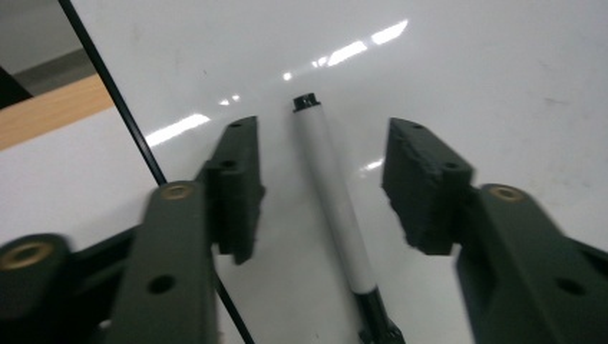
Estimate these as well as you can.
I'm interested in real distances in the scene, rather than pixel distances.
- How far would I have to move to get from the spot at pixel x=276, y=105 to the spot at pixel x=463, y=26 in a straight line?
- ~3.4 inches
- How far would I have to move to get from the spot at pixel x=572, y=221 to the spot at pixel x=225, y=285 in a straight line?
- ~6.4 inches
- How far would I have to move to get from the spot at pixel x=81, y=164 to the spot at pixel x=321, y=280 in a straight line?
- ~9.6 inches
